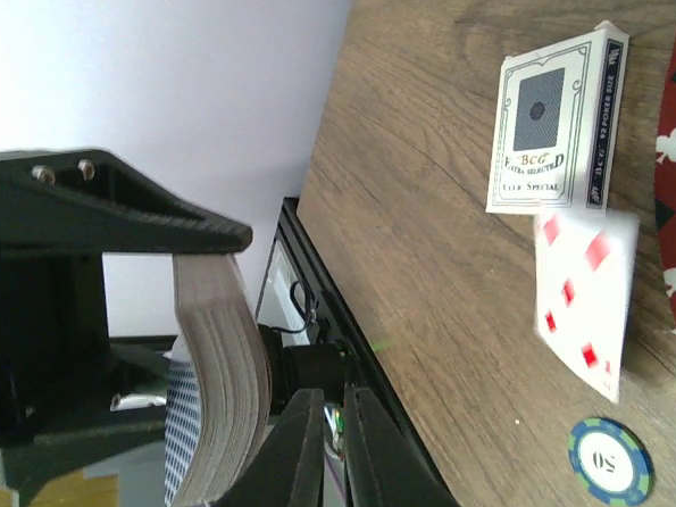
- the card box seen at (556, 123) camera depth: 23.1 cm
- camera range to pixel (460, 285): 32.0 cm
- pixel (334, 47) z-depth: 57.1 cm
